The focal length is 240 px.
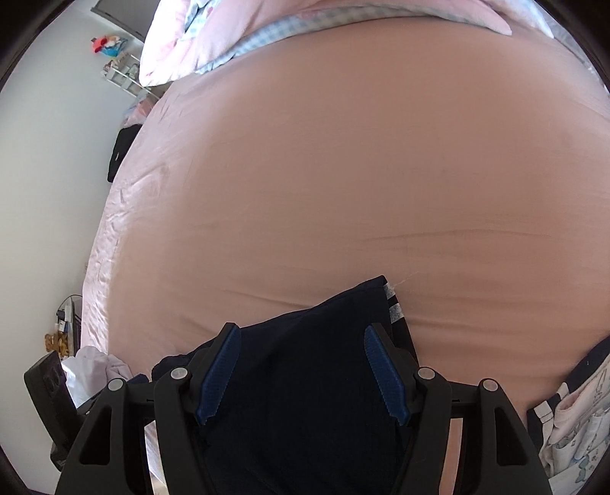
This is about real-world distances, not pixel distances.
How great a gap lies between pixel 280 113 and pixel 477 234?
0.863 ft

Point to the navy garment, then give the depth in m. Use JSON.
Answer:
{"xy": [297, 381], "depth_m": 0.146}

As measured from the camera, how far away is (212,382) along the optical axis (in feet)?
0.24

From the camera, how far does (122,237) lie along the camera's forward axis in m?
0.42

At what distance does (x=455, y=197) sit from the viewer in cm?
14.0

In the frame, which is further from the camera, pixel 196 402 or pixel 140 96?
pixel 140 96

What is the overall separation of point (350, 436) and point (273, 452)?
0.219 feet

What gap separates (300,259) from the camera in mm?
188

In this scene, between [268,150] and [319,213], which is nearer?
[319,213]

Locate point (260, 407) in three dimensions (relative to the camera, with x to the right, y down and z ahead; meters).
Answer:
(-0.034, 0.110, 0.153)

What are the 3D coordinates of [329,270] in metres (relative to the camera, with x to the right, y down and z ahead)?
(0.018, 0.005, 0.173)

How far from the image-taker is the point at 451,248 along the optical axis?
13.5 centimetres

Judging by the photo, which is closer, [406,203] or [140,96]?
[406,203]

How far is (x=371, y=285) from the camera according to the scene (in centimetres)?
14.3

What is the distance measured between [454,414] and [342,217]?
0.15 metres

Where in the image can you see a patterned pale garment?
(572, 419)

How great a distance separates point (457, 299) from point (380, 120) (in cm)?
17.1

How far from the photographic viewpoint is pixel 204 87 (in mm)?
456

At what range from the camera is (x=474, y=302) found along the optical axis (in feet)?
0.39
